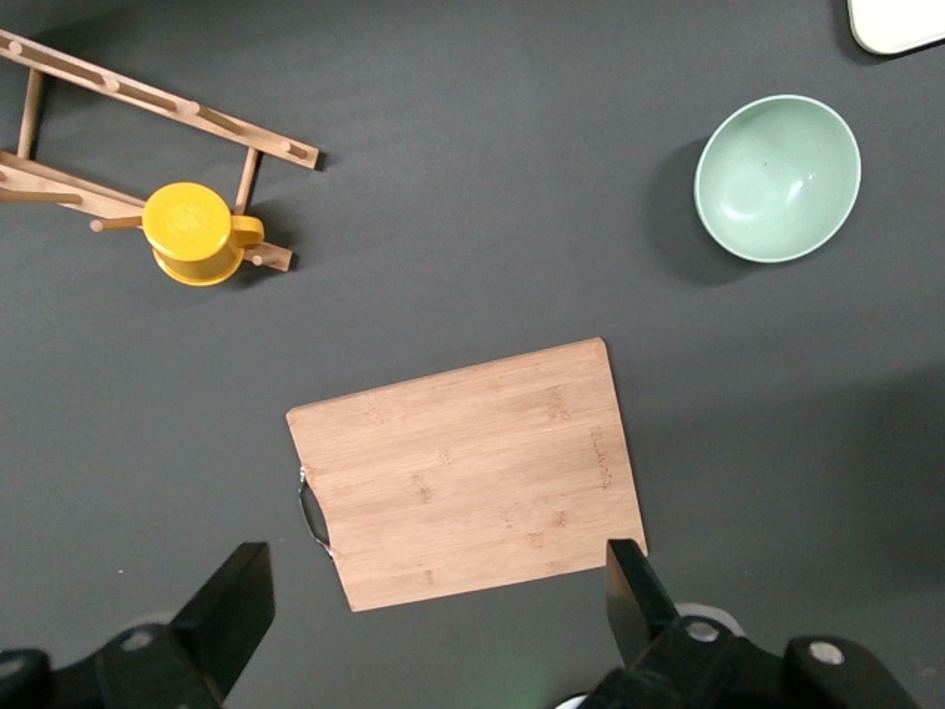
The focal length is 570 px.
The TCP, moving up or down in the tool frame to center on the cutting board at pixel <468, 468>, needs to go 0.086 meters down.
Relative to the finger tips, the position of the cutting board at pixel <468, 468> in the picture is higher.
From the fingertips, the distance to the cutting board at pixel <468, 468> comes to 0.427 meters.
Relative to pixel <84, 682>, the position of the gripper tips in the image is higher.
